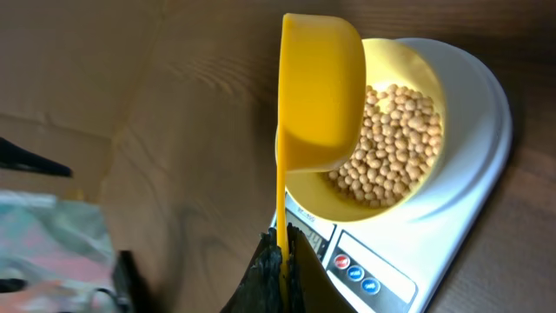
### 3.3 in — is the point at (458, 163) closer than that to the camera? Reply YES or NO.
NO

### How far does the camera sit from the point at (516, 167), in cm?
Estimated at 18.0 cm.

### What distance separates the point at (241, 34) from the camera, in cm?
46.8 cm, roughly.

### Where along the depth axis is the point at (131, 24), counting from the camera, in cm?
I'd say 77.1 cm.

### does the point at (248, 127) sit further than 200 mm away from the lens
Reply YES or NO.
YES

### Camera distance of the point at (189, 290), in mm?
It's about 408 mm away.

